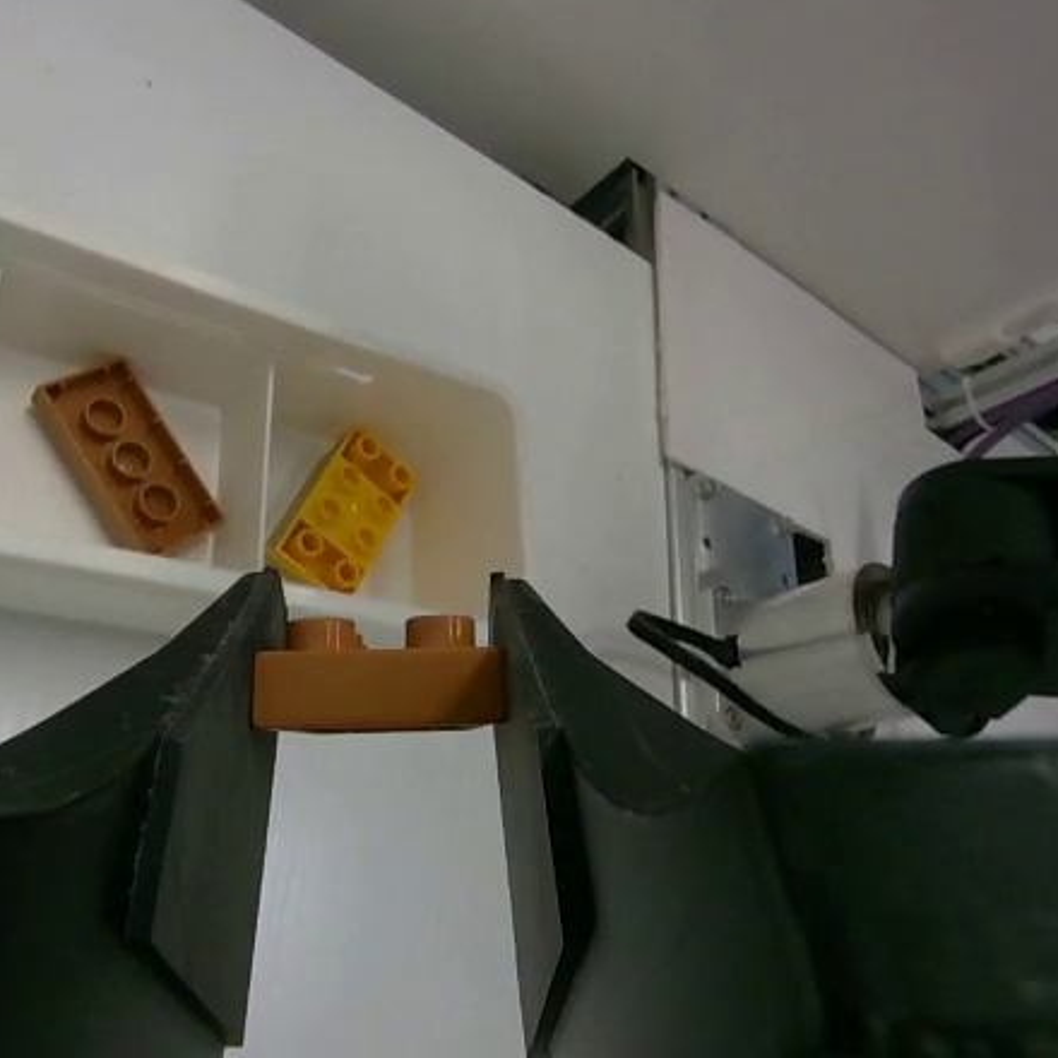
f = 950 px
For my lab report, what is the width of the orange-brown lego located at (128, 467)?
Approx. 3.3 cm
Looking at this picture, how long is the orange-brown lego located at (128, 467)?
Approx. 6.5 cm
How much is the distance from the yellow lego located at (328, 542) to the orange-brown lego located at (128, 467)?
Approx. 6.8 cm
